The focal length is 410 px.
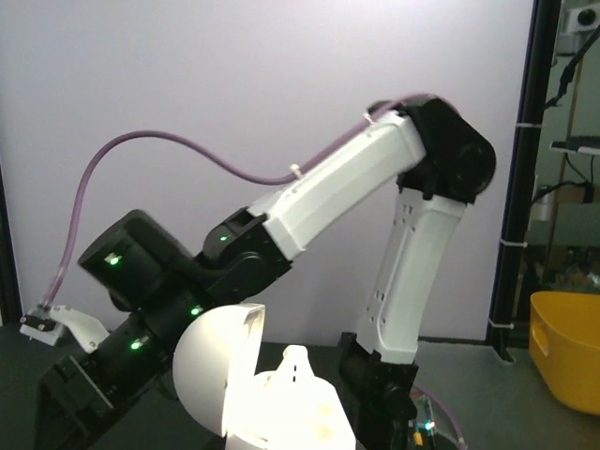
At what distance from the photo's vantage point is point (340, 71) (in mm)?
725

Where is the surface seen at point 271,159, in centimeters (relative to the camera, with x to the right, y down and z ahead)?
(-5.5, -12.2, 76.6)

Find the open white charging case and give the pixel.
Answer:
(258,398)

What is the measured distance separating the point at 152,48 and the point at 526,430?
2.813 feet

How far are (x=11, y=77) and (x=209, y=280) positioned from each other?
2.342 feet

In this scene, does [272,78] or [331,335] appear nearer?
[272,78]

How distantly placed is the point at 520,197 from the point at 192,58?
24.85 inches

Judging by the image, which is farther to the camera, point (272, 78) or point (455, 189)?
point (272, 78)

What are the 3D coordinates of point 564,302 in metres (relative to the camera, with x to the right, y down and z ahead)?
(0.470, 0.137, 0.737)

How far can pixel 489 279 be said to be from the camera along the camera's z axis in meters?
0.785

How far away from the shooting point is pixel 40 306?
35.5cm

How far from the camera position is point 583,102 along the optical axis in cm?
230.4

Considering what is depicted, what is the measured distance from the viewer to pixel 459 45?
70.0 cm

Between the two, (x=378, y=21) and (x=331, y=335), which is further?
(x=331, y=335)

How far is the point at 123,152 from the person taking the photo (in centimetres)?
78.1

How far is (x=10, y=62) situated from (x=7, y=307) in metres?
0.506

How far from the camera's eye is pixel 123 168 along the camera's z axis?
0.787 metres

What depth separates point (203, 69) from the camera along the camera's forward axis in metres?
0.737
